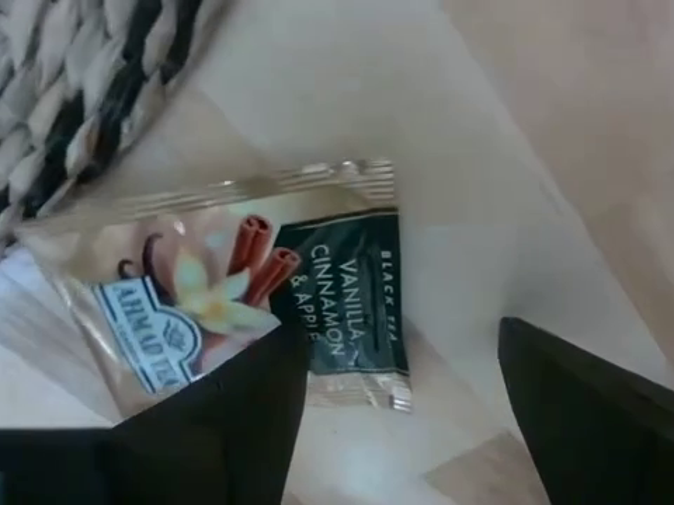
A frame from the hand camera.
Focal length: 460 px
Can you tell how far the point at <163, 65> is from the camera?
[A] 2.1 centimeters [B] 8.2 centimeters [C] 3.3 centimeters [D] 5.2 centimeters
[B] 8.2 centimeters
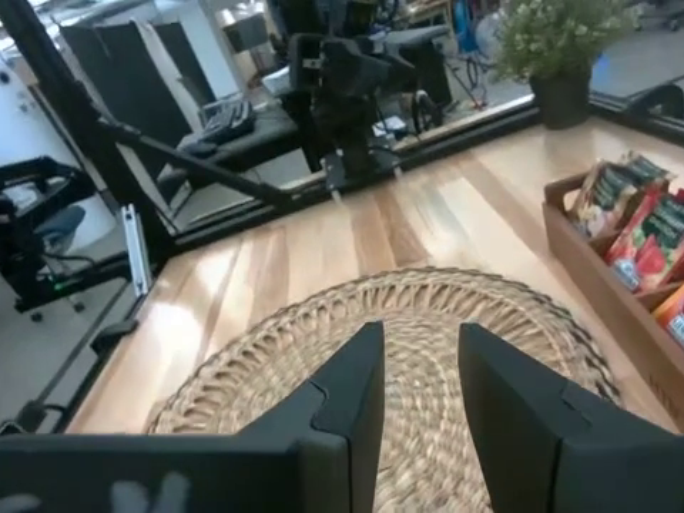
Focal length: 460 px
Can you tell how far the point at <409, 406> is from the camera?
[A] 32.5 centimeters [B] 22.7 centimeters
[A] 32.5 centimeters
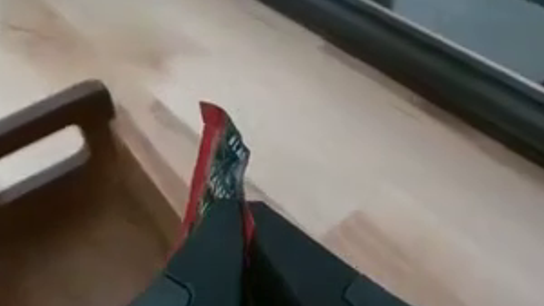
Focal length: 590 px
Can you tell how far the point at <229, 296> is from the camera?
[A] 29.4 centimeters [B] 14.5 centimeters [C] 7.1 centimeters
[C] 7.1 centimeters
